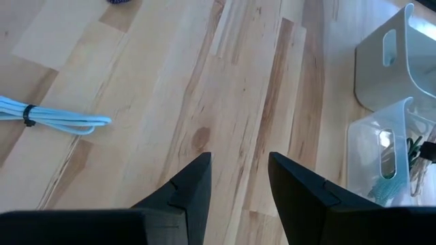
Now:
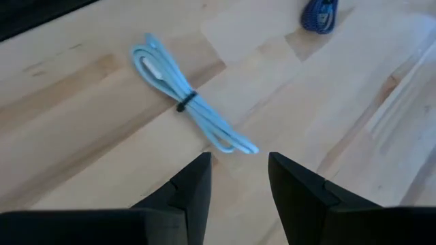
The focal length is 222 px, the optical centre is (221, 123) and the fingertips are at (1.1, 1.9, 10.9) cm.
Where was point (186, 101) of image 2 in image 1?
[26, 115]
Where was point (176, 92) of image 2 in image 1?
[14, 114]
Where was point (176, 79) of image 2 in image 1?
[6, 105]
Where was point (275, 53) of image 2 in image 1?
[97, 37]
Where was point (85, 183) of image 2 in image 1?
out of view
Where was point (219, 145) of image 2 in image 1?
[79, 132]
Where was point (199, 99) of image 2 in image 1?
[37, 109]
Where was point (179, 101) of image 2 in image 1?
[22, 119]
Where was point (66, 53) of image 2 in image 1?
out of view
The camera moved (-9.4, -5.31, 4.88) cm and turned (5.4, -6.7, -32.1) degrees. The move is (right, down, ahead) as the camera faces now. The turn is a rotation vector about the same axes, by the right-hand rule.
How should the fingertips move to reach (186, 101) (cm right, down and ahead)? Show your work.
Match in image 1: (26, 115)
Lens distortion: small
With the camera's turn undone = (26, 115) rotated by (-5.4, 6.7, 32.1) degrees = (94, 49)
Parallax in x = 94 - 186 = -92 px
Pixels from centre = 94 - 221 = -127 px
Depth = (focal length * move right - pixels from centre * move ahead) / parallax = (222 * (-9.4) - (-127) * 4.88) / (-92) = (-2086.8 - (-619.76)) / (-92) = -1467.04 / (-92) = 15.9 cm
Right of the camera = (x - centre x) * depth / focal length = (186 - 221) * 15.9 / 222 = -2.5 cm
Down from the camera = (y - centre y) * depth / focal length = (101 - 123) * 15.9 / 222 = -1.6 cm
From the fingertips = (right, down, depth) - fingertips = (-2.5, -1.6, 15.9) - (1.1, 1.9, 10.9) = (-3.6, -3.5, 5.0) cm
Between the fingers? no
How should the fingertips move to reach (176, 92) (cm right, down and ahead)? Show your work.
Match in image 1: (14, 114)
Lens distortion: small
With the camera's turn undone = (14, 114) rotated by (-5.4, 6.7, 32.1) degrees = (87, 43)
Parallax in x = 87 - 176 = -89 px
Pixels from centre = 87 - 221 = -134 px
Depth = (focal length * move right - pixels from centre * move ahead) / parallax = (222 * (-9.4) - (-134) * 4.88) / (-89) = (-2086.8 - (-653.92)) / (-89) = -1432.88 / (-89) = 16.1 cm
Right of the camera = (x - centre x) * depth / focal length = (176 - 221) * 16.1 / 222 = -3.3 cm
Down from the camera = (y - centre y) * depth / focal length = (92 - 123) * 16.1 / 222 = -2.2 cm
From the fingertips = (right, down, depth) - fingertips = (-3.3, -2.2, 16.1) - (1.1, 1.9, 10.9) = (-4.4, -4.1, 5.2) cm
Between the fingers? no
